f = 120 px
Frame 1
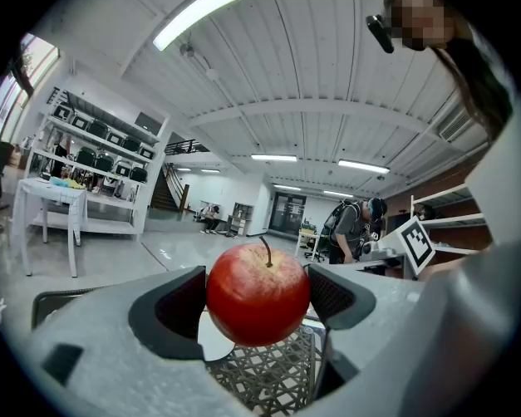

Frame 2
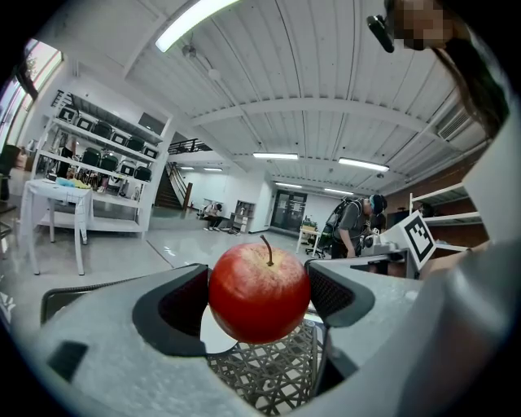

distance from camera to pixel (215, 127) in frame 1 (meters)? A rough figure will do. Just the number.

2.9

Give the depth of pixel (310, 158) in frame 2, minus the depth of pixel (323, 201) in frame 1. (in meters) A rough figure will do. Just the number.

-1.6

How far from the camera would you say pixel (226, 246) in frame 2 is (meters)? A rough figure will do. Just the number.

3.0

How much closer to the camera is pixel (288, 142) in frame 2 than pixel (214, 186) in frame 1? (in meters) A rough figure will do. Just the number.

2.2

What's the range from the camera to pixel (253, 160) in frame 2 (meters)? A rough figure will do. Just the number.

4.4

